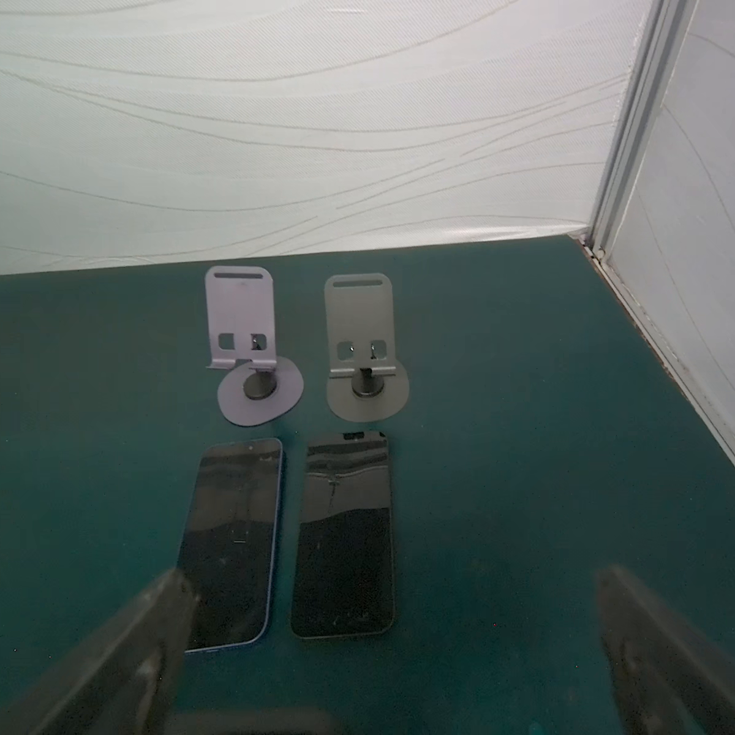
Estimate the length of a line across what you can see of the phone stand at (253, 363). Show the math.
Actual span ≈ 13.7 cm
Edges: (230, 266), (267, 421)
Span in the image = √((267 - 230)² + (421 - 266)²) = 159 px
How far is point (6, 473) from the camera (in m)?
0.357
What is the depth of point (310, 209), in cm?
57.2
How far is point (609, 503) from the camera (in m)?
0.329
